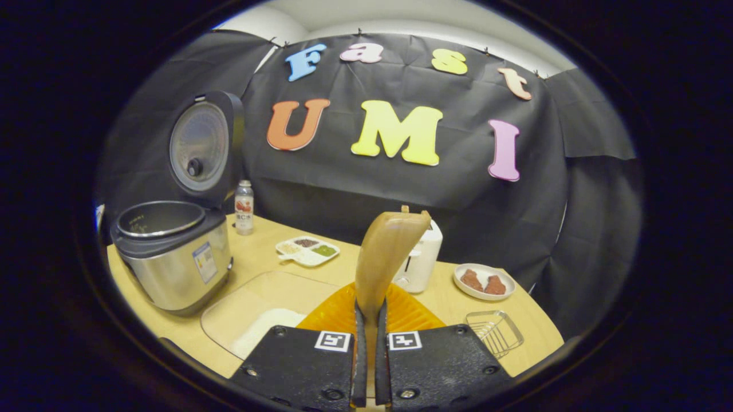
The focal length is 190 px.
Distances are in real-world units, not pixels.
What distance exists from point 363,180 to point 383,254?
0.64 meters

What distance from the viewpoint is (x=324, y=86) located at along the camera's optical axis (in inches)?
26.30

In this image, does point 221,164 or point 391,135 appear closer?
point 221,164

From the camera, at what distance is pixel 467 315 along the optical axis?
0.28 m

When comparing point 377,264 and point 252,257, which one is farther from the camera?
point 252,257

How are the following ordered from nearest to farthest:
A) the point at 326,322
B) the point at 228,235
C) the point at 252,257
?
the point at 326,322 < the point at 252,257 < the point at 228,235

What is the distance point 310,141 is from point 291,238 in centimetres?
45.8

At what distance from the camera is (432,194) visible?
0.68m

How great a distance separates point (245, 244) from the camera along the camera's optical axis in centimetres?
45.0

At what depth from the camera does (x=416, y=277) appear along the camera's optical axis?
1.180 ft

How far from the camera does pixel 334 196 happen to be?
72.5cm

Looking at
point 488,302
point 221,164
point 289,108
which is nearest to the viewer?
point 221,164

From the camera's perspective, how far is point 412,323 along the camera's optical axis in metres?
0.08

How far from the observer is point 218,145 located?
0.22 metres

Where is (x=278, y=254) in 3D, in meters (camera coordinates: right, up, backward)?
(-0.242, -0.140, -0.452)

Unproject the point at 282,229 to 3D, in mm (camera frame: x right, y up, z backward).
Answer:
(-323, -86, -653)

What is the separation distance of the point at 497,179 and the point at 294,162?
0.86 m

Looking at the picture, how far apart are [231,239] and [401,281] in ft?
1.67

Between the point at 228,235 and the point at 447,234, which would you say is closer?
the point at 228,235

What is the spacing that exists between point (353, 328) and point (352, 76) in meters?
0.96

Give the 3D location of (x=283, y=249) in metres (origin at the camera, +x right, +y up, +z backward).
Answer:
(-0.232, -0.126, -0.468)

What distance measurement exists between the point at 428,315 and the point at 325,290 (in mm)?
313

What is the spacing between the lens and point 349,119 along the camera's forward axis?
26.92 inches
